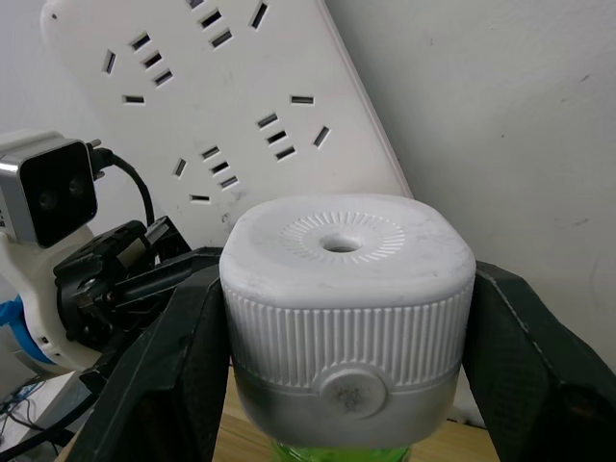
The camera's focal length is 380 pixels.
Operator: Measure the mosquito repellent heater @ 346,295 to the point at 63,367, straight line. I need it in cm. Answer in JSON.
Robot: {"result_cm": 19.7}
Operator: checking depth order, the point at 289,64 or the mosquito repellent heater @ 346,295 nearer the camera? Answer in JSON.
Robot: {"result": "mosquito repellent heater @ 346,295"}
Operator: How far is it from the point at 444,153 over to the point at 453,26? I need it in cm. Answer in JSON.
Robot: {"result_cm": 6.0}
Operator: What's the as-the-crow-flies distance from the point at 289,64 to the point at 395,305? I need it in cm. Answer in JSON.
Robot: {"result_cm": 9.5}
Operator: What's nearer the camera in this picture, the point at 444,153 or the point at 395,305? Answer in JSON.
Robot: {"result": "point at 395,305"}
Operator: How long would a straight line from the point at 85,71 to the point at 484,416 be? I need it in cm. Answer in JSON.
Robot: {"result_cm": 16.0}
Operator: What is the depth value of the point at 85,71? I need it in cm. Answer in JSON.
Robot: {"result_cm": 13.3}
